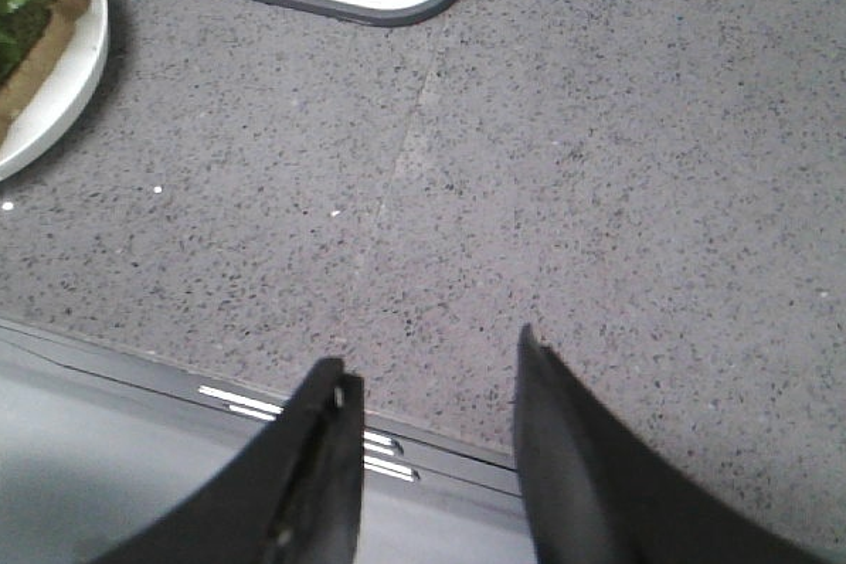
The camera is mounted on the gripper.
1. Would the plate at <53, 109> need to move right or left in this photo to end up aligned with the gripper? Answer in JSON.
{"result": "right"}
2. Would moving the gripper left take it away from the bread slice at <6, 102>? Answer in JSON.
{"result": false}
